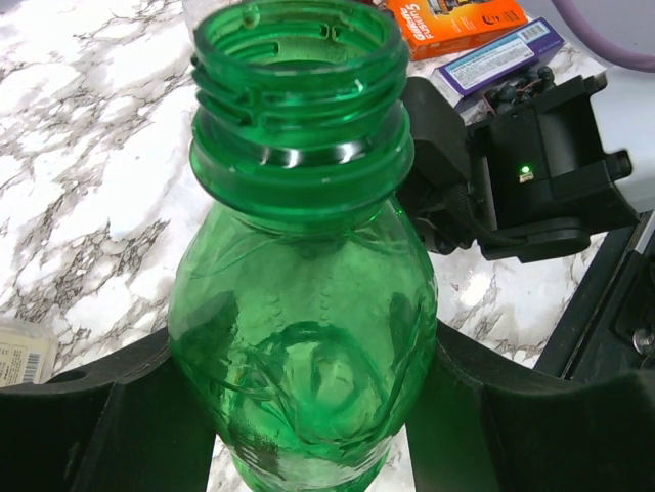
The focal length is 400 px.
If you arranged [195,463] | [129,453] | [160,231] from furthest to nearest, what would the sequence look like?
[160,231], [195,463], [129,453]

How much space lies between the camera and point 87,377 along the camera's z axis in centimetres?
7.3

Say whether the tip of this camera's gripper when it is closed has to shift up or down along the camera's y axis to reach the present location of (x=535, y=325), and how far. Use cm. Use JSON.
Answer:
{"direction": "down", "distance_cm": 5.9}

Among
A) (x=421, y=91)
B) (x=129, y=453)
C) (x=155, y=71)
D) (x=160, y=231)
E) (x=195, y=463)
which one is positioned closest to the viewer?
(x=129, y=453)

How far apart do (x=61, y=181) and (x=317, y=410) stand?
0.434 metres

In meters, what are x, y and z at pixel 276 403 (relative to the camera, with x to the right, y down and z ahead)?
(-0.010, 0.028, 0.074)

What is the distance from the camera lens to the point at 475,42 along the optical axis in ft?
1.714

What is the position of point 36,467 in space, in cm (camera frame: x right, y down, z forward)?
(-3.9, 2.9, 5.2)

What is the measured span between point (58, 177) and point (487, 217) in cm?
40.6

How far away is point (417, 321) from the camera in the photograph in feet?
0.263

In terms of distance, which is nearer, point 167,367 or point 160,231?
point 167,367

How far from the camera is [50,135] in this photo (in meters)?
0.414

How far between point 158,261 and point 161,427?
332mm

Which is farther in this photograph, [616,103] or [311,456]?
[616,103]

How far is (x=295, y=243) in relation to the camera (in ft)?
0.226

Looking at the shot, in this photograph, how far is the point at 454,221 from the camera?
237mm

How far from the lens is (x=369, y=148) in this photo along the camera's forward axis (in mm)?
62

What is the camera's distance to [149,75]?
454 mm

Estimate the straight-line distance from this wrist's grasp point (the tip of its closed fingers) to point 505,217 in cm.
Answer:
12.9

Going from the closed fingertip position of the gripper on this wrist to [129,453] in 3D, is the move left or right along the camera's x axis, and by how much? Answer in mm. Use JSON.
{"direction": "left", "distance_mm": 29}

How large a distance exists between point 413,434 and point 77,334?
349 mm

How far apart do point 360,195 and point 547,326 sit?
16.77 inches

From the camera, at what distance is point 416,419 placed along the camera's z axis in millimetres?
108

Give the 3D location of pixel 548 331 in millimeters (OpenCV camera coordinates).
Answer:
(228, 84, 416)

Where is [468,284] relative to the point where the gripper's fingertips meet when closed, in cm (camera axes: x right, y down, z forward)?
(15.2, 1.6, 27.2)

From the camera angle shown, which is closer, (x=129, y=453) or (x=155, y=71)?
(x=129, y=453)
